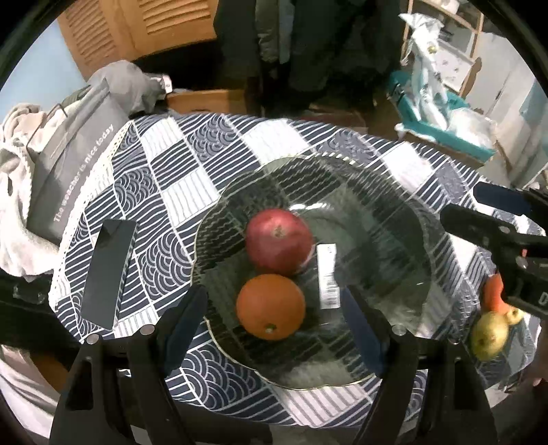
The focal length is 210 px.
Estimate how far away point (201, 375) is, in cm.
17.4
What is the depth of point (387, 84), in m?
0.417
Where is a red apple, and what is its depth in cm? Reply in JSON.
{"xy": [278, 246], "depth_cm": 18.7}
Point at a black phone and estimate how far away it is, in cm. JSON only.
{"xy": [108, 274], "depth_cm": 22.1}
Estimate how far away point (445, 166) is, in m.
0.259
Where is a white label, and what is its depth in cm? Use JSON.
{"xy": [327, 274], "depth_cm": 22.7}
